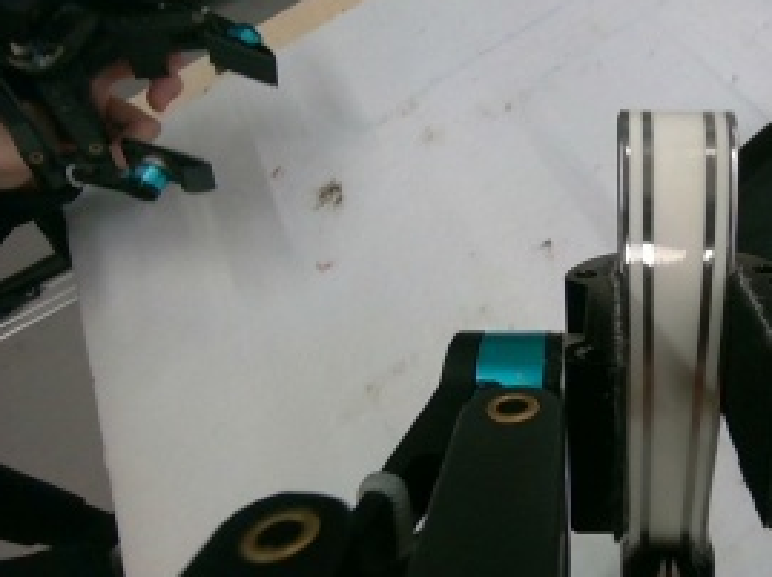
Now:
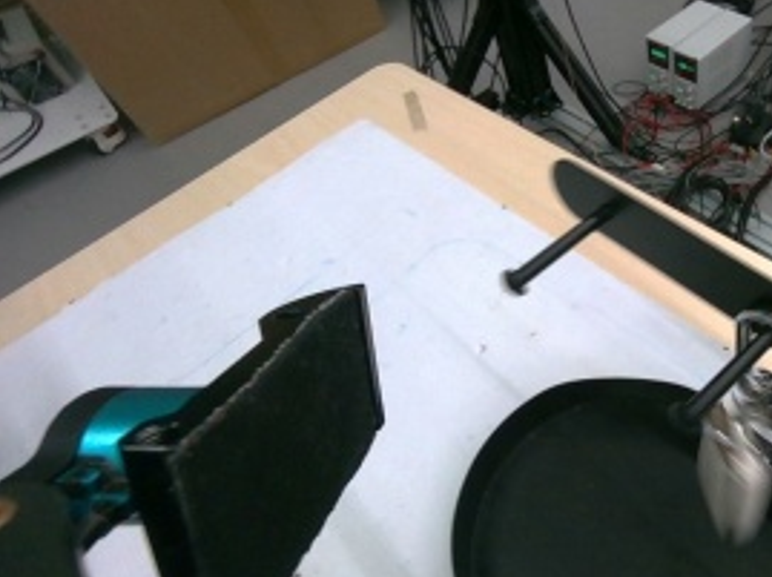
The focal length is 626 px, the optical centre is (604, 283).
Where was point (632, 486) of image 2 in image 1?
out of view
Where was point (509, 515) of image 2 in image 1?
[757, 220]
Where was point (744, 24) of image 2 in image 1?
out of view
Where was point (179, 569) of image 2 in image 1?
on the gripper
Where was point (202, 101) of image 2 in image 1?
out of view
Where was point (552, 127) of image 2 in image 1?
out of view
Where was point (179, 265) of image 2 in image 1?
out of view
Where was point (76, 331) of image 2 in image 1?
[346, 35]
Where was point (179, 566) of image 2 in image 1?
on the gripper
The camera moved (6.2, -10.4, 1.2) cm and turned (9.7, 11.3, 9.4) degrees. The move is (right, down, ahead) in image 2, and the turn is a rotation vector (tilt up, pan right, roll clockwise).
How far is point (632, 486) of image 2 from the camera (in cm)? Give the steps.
Match in image 1: out of view, so can't triangulate
Depth ≈ 32.6 cm
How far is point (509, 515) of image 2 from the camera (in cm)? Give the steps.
Match in image 1: (757, 220)
Lens distortion: small
Without the rotation = (757, 220) rotated by (-9.7, -11.3, -9.4) degrees = (627, 313)
Shift in y = 313 - 515 = -202 px
Pixels from centre = 313 - 283 = 30 px
Depth = (focal length · move down - pixels from centre · move ahead) / shift = (626 · (-10.4) - 30 · 1.2) / (-202) = (-6510.4 - 36) / (-202) = -6546.4 / (-202) = 32.4 cm
